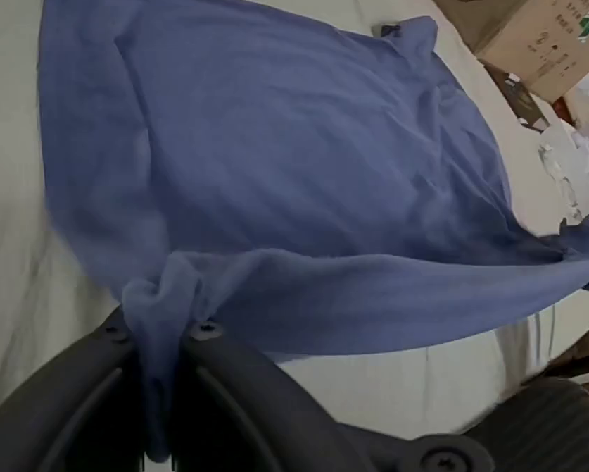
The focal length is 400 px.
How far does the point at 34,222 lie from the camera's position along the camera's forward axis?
0.216 m

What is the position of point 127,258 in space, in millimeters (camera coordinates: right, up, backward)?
(-105, -17, -242)

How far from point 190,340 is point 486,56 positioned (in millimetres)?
972

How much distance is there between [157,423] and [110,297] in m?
0.159

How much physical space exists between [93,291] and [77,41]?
21.8cm

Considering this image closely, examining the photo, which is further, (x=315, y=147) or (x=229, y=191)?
(x=315, y=147)

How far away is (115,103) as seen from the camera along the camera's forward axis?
0.905 ft

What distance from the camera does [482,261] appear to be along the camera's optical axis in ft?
1.462

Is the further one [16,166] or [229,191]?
[229,191]

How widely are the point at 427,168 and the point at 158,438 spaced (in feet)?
1.435

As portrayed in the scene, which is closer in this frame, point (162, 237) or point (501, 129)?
point (162, 237)

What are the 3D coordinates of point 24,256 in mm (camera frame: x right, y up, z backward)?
(-161, -19, -207)

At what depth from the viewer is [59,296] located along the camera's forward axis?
0.698 ft

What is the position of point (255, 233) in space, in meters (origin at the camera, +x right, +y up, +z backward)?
(-0.029, 0.002, -0.304)

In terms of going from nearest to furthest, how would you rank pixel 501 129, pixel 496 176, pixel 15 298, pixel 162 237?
pixel 15 298, pixel 162 237, pixel 496 176, pixel 501 129

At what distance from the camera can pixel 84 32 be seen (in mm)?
282

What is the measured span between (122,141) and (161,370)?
226 mm

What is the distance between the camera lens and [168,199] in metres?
0.274

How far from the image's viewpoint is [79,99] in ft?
0.854

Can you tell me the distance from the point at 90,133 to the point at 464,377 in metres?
0.419

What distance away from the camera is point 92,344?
82 millimetres

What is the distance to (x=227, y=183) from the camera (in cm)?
30.8

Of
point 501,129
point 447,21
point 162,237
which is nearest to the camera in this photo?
point 162,237
